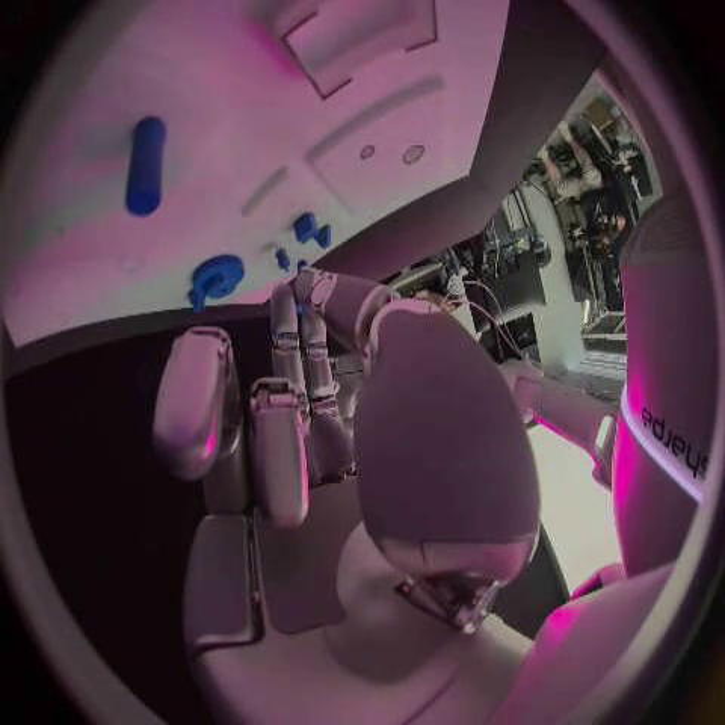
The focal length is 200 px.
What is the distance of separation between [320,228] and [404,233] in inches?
8.01

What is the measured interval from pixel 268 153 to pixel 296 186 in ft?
0.140

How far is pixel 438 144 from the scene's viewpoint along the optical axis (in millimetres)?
147

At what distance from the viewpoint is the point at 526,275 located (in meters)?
1.142

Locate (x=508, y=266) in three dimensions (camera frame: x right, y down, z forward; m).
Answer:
(1.101, -0.555, 1.196)

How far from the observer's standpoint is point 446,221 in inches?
14.52

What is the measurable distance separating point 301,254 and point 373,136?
17.4 cm

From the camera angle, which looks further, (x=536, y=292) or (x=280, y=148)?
(x=536, y=292)

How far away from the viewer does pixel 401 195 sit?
222 mm

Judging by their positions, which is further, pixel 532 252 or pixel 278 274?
pixel 532 252

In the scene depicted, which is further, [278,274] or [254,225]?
[278,274]

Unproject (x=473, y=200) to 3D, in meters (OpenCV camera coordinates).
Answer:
(0.219, -0.245, 0.305)

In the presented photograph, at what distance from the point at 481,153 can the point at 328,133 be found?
0.203m

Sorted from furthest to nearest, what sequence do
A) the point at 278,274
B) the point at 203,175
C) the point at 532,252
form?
the point at 532,252 > the point at 278,274 > the point at 203,175

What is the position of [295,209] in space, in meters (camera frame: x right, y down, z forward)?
(-0.060, -0.116, 0.169)

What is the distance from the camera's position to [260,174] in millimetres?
115

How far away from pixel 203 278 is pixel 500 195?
0.521 meters

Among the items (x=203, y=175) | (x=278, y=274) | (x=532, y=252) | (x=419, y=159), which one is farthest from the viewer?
(x=532, y=252)

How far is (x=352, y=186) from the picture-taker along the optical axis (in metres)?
0.171

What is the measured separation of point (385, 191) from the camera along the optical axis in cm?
20.0

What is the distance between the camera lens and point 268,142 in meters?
0.094

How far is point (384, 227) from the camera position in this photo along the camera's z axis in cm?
30.4

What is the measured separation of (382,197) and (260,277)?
19.0 centimetres
